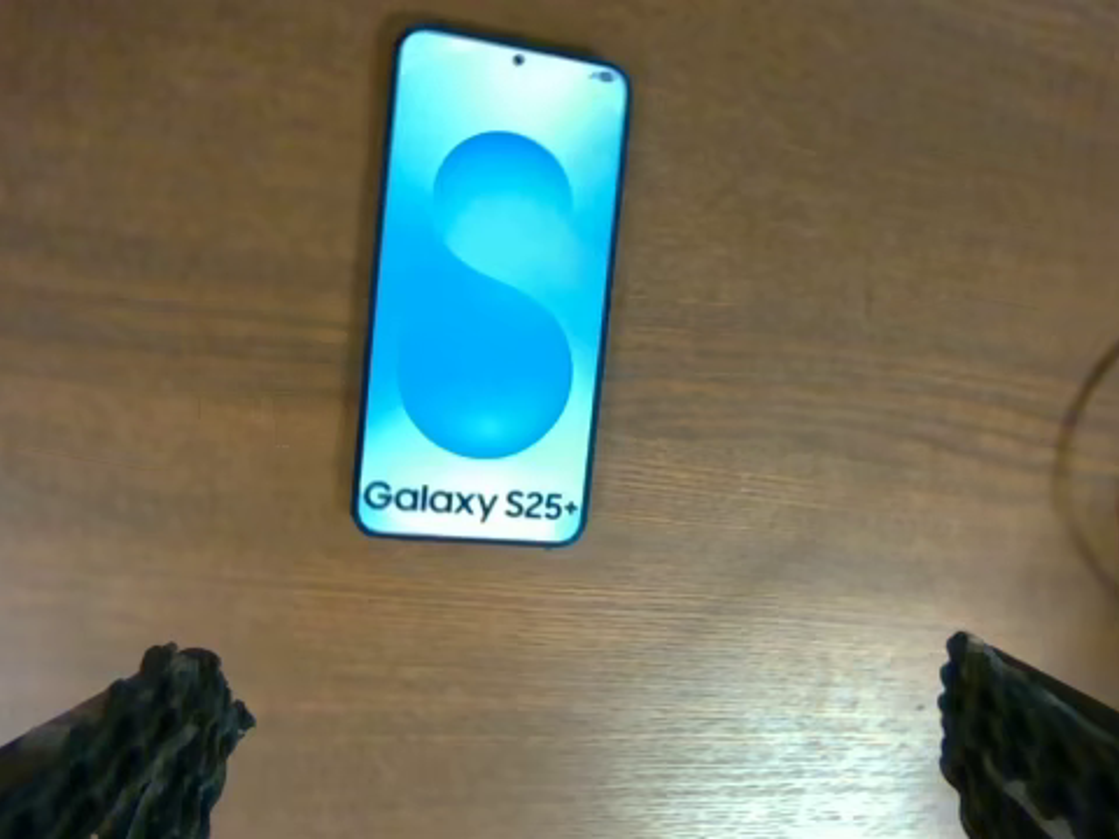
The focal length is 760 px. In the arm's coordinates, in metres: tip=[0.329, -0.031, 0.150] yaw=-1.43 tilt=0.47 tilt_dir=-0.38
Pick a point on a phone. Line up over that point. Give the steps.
Phone: at (507, 136)
Going straight down, the gripper lands at: (472, 498)
Gap right in the picture ≈ 0.010 m
Gap up in the picture ≈ 0.117 m
Picture right, in the arm's axes = (cos(yaw), sin(yaw)) = (cos(-1.43), sin(-1.43)) = (0.140, -0.990)
Picture up, in the arm's axes = (-sin(yaw), cos(yaw)) = (0.990, 0.140)
Move = gap right * picture right + gap up * picture up = 0.010 * (0.140, -0.990) + 0.117 * (0.990, 0.140) = (0.117, 0.006) m
Goal = tip + move = (0.329, -0.031) + (0.117, 0.006) = (0.446, -0.025) m
Distance to move = sqrt(0.117^2 + 0.006^2) = 0.117 m
Lined up already (within 0.02 m)? 0.117 >= 0.02, so no
